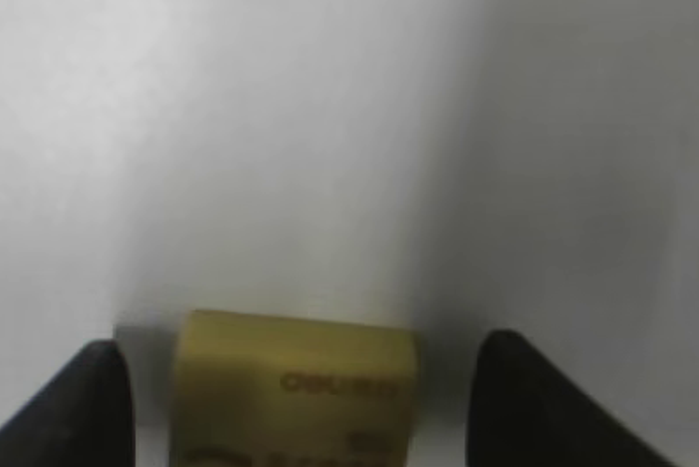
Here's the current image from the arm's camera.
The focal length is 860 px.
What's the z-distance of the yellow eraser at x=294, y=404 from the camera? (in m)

0.109

